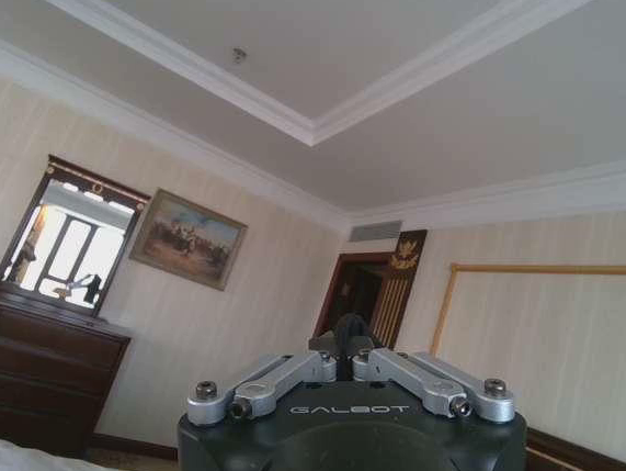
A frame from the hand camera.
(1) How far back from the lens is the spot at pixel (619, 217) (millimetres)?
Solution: 2006
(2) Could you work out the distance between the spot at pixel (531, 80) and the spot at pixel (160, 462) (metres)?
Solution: 3.421
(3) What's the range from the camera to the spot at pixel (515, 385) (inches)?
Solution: 83.4
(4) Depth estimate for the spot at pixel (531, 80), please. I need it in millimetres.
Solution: 1764
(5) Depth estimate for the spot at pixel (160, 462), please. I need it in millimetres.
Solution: 3199
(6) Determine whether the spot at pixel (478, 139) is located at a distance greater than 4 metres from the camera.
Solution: No.
